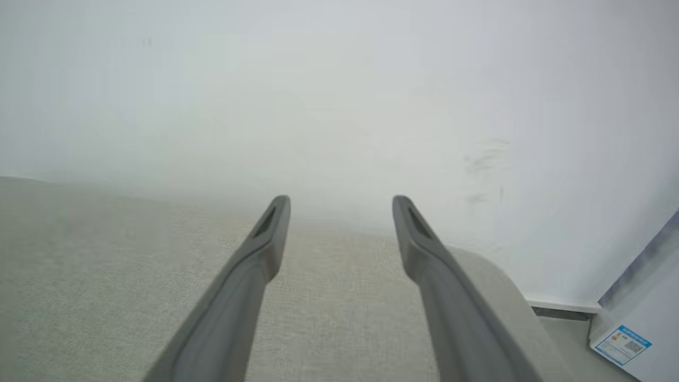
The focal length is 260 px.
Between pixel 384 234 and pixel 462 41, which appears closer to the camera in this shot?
pixel 462 41

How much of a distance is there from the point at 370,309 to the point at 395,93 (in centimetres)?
39.6

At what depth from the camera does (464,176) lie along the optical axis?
1.891 ft

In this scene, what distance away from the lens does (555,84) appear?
1.560ft

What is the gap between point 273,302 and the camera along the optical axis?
30.0cm

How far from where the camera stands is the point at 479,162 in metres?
0.56

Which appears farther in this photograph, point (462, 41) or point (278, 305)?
point (462, 41)

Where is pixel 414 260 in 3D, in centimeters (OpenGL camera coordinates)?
(2.5, -2.3, -8.3)

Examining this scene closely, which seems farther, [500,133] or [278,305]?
[500,133]

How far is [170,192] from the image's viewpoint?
654 millimetres

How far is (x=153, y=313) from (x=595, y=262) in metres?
0.96

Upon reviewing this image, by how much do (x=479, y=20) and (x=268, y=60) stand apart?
393 mm

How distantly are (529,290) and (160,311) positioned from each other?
873mm

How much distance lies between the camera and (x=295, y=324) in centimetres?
28.1

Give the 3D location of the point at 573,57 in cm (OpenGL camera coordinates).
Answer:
(43.4, 24.2, -45.2)

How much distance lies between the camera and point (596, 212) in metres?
0.59

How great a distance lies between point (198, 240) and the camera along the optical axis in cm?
37.7

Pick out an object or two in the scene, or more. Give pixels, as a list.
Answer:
- blue label (620, 345)
